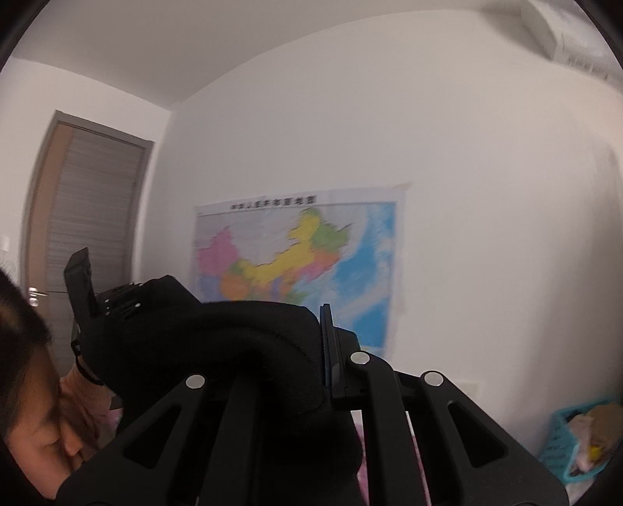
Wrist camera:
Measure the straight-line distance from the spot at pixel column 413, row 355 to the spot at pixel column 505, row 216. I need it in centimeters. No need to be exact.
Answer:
I get 46 centimeters.
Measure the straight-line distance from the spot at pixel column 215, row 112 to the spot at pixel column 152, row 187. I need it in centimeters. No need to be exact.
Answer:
I get 74 centimeters.
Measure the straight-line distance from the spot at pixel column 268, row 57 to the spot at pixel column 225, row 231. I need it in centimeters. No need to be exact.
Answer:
I get 102 centimeters.
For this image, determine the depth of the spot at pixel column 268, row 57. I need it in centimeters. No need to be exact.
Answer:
The depth is 98 centimeters.
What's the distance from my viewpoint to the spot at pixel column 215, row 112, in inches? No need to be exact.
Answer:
It's about 44 inches away.
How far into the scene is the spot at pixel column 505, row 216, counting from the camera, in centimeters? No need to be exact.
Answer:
That's 48 centimeters.
